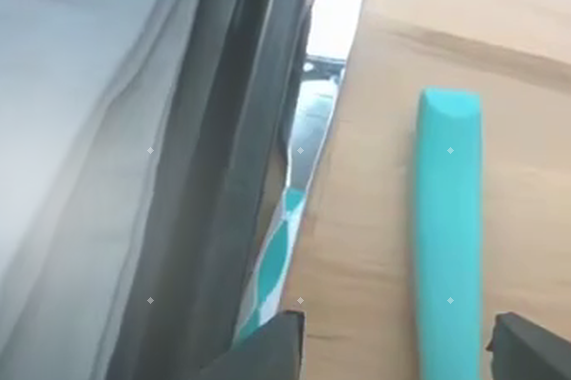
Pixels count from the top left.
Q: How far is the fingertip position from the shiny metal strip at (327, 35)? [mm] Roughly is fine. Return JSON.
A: {"value_mm": 108}
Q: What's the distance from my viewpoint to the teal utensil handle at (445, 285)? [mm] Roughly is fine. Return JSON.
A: {"value_mm": 137}
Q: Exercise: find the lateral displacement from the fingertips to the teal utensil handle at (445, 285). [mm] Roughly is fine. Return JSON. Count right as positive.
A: {"right_mm": 12}
